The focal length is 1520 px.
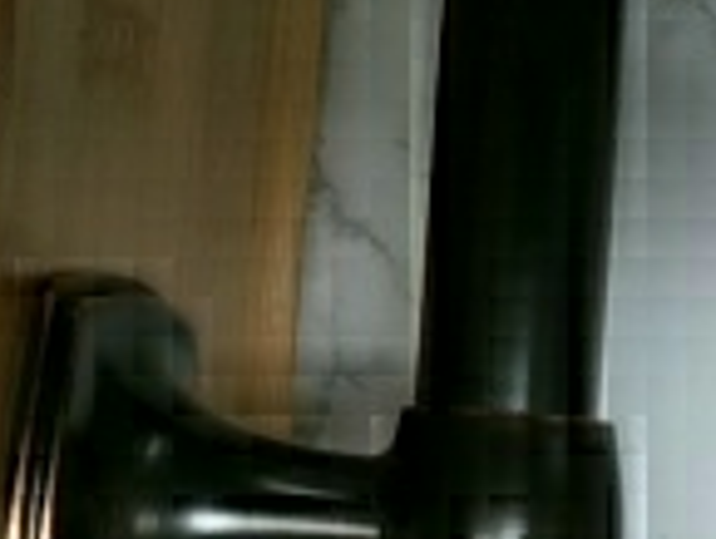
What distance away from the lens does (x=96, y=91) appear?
6.46 inches

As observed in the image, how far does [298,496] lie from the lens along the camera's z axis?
6.36 inches

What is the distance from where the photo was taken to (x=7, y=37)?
0.461 feet

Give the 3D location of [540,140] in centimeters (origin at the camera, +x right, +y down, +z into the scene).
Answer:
(1.9, -1.3, 15.8)

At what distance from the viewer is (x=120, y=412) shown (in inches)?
6.23

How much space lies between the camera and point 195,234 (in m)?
0.20

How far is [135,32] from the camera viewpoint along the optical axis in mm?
176

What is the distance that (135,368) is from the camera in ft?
0.53

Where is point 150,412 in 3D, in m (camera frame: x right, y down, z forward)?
(-0.022, 0.015, 0.162)

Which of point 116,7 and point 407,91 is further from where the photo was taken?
point 407,91

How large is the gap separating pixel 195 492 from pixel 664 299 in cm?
10.6

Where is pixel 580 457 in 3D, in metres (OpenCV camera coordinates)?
(0.023, 0.020, 0.158)

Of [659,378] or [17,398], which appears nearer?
[17,398]

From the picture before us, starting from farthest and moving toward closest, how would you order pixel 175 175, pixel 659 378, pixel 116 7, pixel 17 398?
pixel 659 378
pixel 175 175
pixel 116 7
pixel 17 398

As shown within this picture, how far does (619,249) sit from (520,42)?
0.299 feet

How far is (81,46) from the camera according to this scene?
0.16m

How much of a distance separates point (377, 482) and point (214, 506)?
0.057 feet

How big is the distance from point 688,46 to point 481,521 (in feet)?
0.38

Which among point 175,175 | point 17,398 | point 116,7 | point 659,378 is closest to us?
point 17,398

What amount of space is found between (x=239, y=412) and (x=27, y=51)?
3.71 inches

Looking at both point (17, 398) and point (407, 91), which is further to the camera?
point (407, 91)

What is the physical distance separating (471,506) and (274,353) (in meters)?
0.09

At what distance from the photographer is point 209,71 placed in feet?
0.67
